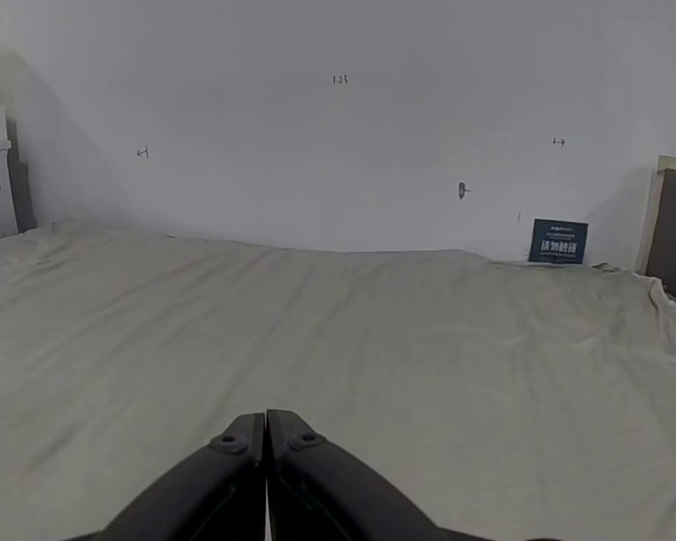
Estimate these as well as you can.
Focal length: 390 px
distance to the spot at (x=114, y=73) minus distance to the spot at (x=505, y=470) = 0.648 m
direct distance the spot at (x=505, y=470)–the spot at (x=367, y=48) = 0.974 m
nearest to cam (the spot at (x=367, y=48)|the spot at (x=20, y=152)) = the spot at (x=367, y=48)
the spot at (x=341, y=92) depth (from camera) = 0.974 m
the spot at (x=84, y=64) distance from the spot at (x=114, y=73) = 0.152 m
